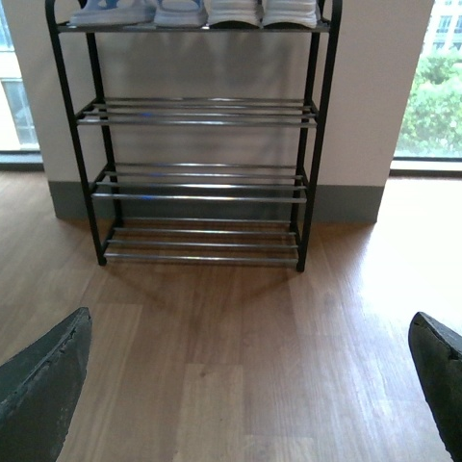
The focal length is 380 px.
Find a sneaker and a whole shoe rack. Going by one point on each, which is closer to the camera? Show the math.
Sneaker: pixel (173, 16), depth ≈ 66.5 cm
Whole shoe rack: pixel (216, 240), depth ≈ 105.7 cm
Comparison: 66.5 < 105.7
Closer to the camera: sneaker
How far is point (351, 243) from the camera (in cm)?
104.8
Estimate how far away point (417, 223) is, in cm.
112.3
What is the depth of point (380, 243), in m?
1.04
